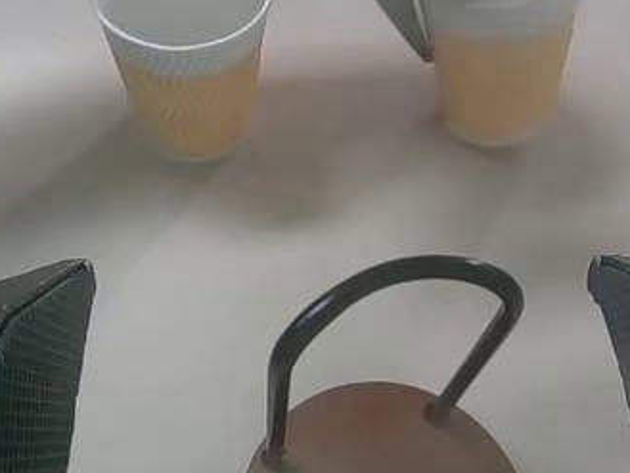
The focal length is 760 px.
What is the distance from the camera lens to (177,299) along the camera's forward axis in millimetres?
312

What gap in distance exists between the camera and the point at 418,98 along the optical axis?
37.6 cm

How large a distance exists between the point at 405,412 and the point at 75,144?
0.19 m

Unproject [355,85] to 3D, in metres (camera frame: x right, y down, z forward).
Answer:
(0.020, -0.076, 0.378)

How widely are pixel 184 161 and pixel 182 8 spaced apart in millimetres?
70

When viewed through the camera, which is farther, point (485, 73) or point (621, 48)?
point (621, 48)

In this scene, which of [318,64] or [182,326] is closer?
[182,326]

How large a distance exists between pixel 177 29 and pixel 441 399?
0.615 ft

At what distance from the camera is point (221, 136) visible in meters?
0.34

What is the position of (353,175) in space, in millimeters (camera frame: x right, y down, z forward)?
(17, -28, 350)

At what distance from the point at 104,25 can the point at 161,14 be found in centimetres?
4.6

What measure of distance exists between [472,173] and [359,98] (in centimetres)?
6.7

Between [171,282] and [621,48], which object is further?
[621,48]

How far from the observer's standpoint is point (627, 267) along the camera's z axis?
0.316 ft

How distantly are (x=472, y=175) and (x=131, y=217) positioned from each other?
0.516 ft

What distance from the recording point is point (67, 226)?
326 mm

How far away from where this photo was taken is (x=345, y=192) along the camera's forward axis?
1.134ft

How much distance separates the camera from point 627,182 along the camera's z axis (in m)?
0.36

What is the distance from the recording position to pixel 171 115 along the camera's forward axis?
31.4 cm

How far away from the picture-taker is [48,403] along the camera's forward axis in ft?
0.28

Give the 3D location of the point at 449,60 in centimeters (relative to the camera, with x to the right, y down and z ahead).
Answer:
(5.7, -7.6, 32.4)
